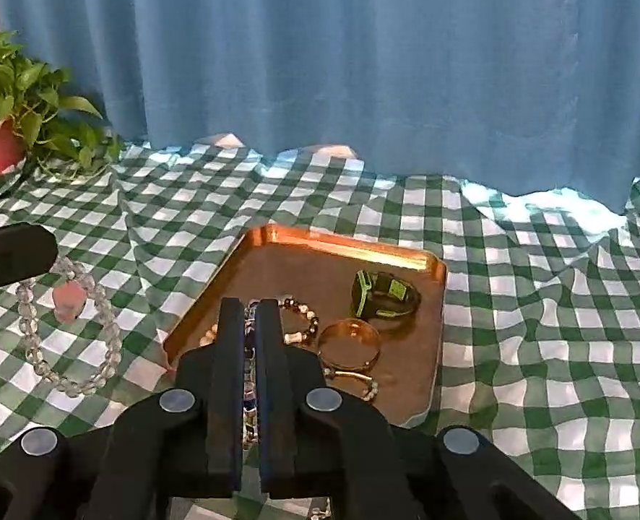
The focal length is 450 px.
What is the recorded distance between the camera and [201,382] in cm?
8.9

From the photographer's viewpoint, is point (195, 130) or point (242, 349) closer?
point (242, 349)

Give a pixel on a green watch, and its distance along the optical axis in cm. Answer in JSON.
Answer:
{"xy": [384, 290], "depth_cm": 47.8}

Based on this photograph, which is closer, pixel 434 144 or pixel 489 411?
pixel 489 411

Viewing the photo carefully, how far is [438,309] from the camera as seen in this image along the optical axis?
47.1 cm

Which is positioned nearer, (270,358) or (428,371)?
(270,358)

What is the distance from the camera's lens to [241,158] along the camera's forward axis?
2.564 ft

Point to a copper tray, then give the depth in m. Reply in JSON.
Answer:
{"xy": [423, 378], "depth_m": 0.396}

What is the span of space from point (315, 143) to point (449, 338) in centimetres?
45.2

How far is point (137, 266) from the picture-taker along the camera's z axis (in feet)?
1.702

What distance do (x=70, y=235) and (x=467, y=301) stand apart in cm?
53.5

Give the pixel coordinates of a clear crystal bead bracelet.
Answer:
(68,327)

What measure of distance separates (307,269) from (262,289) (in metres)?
0.064

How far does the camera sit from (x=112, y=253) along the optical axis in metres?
0.538

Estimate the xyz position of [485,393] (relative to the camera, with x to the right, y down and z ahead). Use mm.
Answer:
(152, 123, 372)

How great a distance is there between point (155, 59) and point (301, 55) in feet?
0.827

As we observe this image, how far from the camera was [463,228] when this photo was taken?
23.27 inches

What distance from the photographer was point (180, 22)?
64.2cm

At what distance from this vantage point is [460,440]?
74 millimetres

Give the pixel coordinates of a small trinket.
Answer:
(322, 509)

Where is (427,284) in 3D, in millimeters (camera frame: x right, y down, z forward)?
(125, 30, 509)
